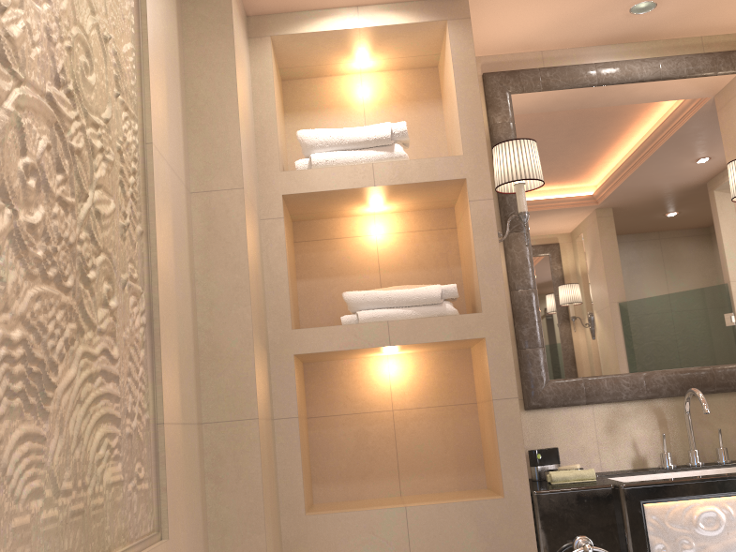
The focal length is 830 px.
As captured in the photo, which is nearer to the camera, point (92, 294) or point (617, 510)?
point (92, 294)

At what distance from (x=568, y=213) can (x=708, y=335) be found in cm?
68

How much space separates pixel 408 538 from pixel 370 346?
23.1 inches

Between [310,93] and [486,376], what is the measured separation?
128 centimetres

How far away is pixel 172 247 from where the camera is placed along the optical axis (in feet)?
6.68

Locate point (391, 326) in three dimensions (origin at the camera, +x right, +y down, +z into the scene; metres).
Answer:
(0.07, 0.16, 2.63)

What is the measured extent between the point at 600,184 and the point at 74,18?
224 centimetres

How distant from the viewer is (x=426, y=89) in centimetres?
317

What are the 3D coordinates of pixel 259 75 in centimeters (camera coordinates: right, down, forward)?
(-37, -68, 278)

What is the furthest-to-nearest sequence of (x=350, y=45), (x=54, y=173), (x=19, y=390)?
1. (x=350, y=45)
2. (x=54, y=173)
3. (x=19, y=390)

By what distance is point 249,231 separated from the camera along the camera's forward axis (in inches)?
93.9

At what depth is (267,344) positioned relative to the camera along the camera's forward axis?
8.50ft

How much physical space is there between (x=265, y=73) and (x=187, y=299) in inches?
38.4

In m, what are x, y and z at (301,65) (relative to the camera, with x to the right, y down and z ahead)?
(-0.25, -0.78, 3.06)

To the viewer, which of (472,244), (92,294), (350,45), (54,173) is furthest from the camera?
(350,45)

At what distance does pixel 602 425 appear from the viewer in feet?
10.1

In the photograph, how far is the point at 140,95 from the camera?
1.91 metres

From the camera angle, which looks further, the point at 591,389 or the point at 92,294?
the point at 591,389

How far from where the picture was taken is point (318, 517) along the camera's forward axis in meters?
2.53

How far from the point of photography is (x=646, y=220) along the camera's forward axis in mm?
3183

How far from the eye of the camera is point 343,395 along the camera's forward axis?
9.73 ft

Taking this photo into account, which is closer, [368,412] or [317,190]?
[317,190]

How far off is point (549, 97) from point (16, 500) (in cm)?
268
